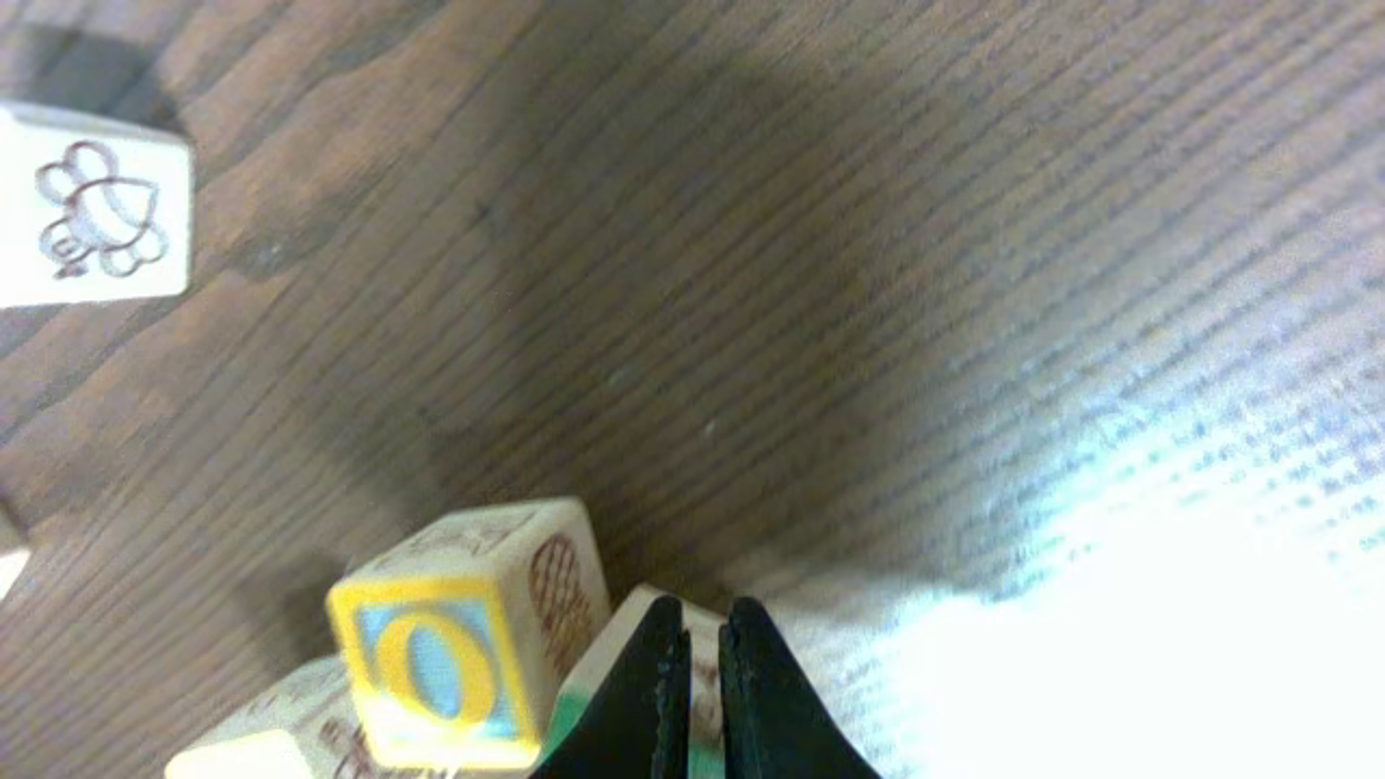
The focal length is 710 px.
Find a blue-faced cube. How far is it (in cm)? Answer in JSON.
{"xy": [472, 613], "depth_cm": 9.8}
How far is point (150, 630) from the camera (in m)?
0.160
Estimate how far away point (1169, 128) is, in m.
0.091
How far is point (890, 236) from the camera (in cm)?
10.2
